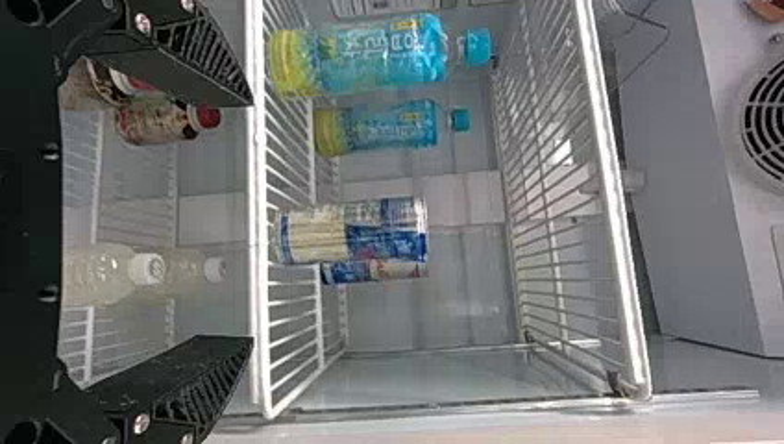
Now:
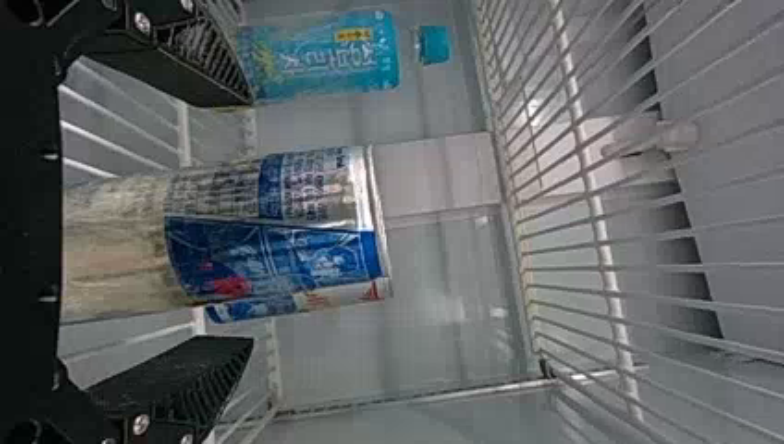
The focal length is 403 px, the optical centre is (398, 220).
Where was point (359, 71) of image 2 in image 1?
[413, 137]
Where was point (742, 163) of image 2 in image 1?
[667, 203]
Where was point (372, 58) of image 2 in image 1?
[421, 130]
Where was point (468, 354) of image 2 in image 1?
[476, 325]
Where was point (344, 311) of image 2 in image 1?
[392, 290]
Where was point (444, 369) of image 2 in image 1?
[459, 334]
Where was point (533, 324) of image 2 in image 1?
[522, 307]
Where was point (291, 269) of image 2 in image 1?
[391, 247]
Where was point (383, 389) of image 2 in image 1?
[415, 343]
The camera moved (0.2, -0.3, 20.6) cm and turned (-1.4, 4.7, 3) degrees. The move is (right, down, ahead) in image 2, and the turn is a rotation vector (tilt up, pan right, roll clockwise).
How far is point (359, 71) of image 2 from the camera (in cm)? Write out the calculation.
In image 1: (413, 137)
Lens distortion: small
Without the rotation = (413, 137) rotated by (1.4, -4.7, -3) degrees = (375, 127)
Disparity in y = 127 − 71 = 56 px
Pixels from centre = 127 − 220 = -93 px
Depth = (focal length × move down − pixels from centre × move ahead) / disparity = (403 × (-0.3) − (-93) × 20.6) / 56 = (-120.9 − (-1915.8)) / 56 = 1794.9 / 56 = 32.1 cm
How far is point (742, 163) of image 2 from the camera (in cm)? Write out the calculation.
In image 1: (667, 203)
Lens distortion: small
Without the rotation = (667, 203) rotated by (1.4, -4.7, -3) degrees = (621, 182)
Disparity in x = 621 − 742 = -121 px
Pixels from centre = 621 − 398 = 223 px
Depth = (focal length × move right − pixels from centre × move ahead) / disparity = (403 × 0.2 − 223 × 20.6) / (-121) = (80.6 − 4593.8) / (-121) = -4513.2 / (-121) = 37.3 cm
